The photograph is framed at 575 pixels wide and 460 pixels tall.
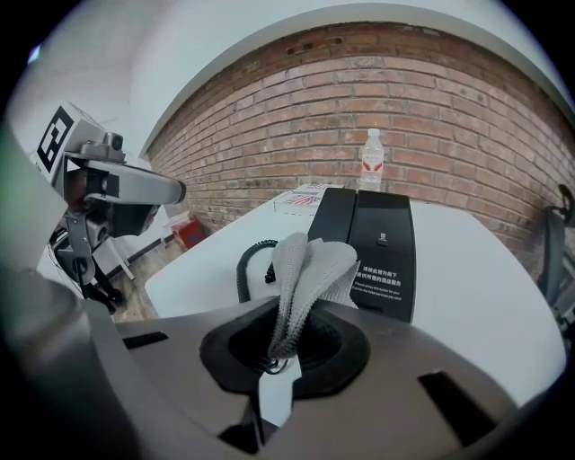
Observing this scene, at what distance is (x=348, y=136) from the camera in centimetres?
41.4

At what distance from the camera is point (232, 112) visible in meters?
0.554

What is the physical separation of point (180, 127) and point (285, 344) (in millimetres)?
1443

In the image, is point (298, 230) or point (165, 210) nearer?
point (298, 230)

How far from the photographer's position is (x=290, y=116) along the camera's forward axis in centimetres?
46.2

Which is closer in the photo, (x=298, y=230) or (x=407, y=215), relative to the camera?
(x=407, y=215)

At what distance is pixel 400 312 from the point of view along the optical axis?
83 millimetres

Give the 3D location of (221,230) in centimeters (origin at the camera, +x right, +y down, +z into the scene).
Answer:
(-17.8, 0.3, 34.2)

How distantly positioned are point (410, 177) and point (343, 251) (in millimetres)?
518

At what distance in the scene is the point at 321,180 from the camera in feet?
1.777

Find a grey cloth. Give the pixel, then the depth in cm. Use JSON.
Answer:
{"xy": [305, 269], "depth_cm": 10.7}

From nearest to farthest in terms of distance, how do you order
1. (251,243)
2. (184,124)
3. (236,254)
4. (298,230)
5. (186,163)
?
(236,254) → (251,243) → (298,230) → (184,124) → (186,163)

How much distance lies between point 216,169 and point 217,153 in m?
0.107

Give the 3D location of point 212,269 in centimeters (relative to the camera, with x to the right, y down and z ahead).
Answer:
(-13.2, 7.1, 21.4)

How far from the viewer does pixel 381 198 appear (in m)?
0.160

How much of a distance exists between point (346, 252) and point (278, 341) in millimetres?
87

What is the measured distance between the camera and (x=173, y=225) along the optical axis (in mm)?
1037

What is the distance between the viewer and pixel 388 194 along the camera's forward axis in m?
0.160
